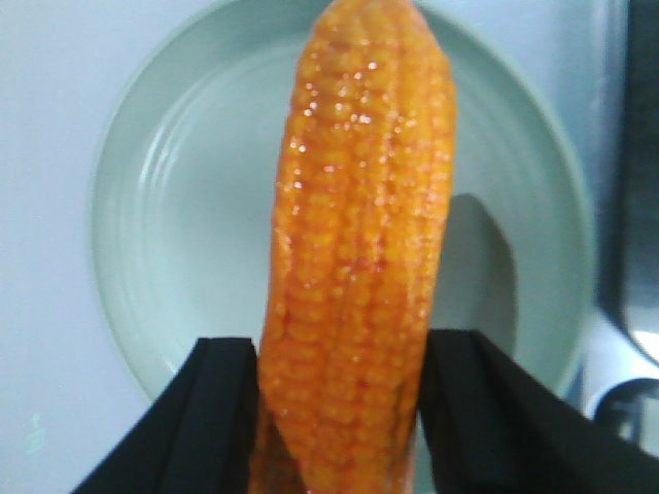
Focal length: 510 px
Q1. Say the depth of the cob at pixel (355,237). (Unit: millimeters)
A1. 99 millimeters

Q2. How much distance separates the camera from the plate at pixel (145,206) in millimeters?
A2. 229 millimeters

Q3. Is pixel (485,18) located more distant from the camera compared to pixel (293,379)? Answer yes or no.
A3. yes

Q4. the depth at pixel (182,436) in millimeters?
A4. 80 millimeters

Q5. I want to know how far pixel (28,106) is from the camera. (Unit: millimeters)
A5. 267 millimeters

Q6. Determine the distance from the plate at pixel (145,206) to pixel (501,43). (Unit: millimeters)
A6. 162 millimeters

